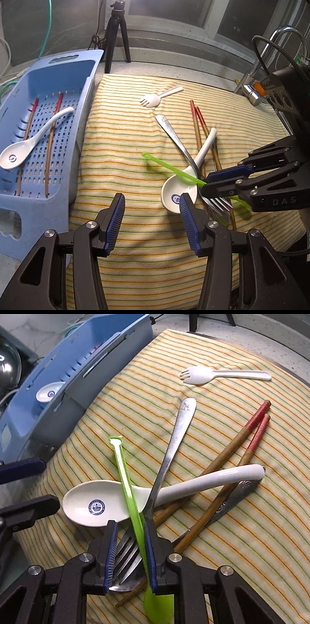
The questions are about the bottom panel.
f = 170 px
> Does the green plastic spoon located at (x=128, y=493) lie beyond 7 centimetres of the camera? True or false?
true
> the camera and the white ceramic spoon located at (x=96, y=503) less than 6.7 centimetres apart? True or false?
false
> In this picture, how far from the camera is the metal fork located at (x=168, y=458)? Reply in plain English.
The metal fork located at (x=168, y=458) sits 14.5 centimetres from the camera.
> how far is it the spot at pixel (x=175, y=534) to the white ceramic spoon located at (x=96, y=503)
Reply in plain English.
The straight-line distance between the spot at pixel (x=175, y=534) and the white ceramic spoon located at (x=96, y=503) is 7.3 centimetres.
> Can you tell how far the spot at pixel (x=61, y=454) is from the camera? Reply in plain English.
Measured from the camera, the spot at pixel (x=61, y=454) is 18.0 centimetres away.
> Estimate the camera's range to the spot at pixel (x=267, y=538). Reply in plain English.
The distance from the camera to the spot at pixel (x=267, y=538) is 10.5 centimetres.
